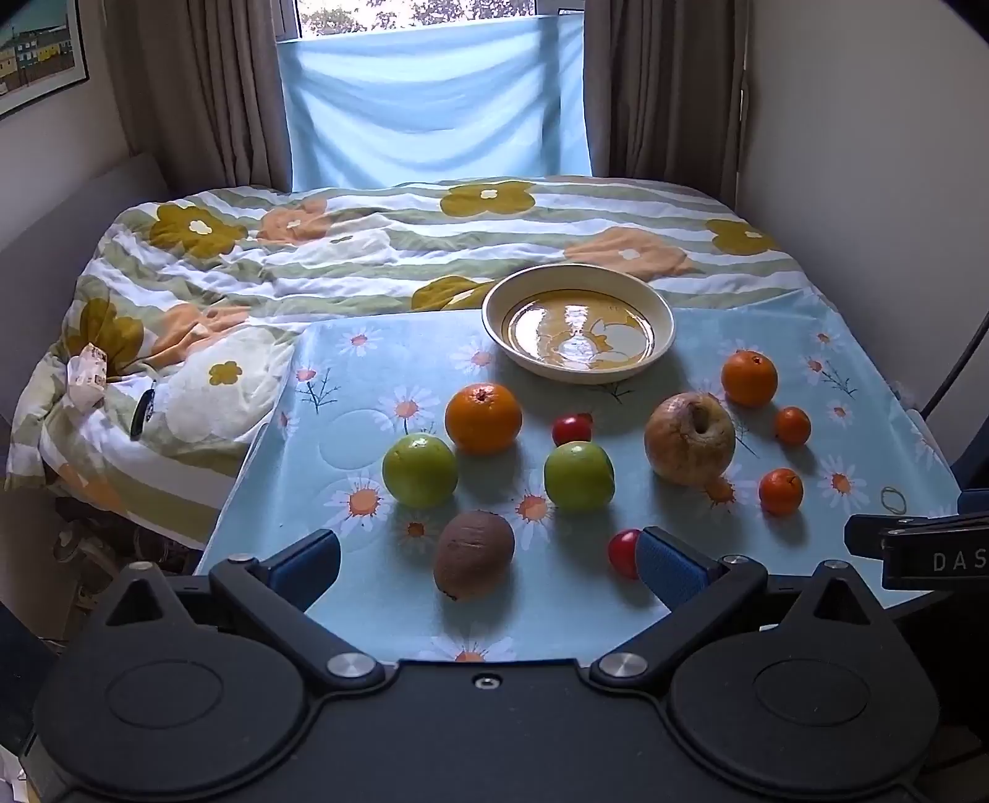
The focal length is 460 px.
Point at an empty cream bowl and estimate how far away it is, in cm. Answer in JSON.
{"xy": [495, 303], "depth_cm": 48.7}
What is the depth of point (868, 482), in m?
0.327
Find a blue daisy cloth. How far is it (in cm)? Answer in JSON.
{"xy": [347, 396], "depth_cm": 44.5}
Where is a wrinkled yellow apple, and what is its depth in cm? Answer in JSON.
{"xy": [690, 439], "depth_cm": 31.0}
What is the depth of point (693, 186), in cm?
140.5
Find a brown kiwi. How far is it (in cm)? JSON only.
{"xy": [473, 554], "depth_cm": 28.7}
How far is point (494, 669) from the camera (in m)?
0.063
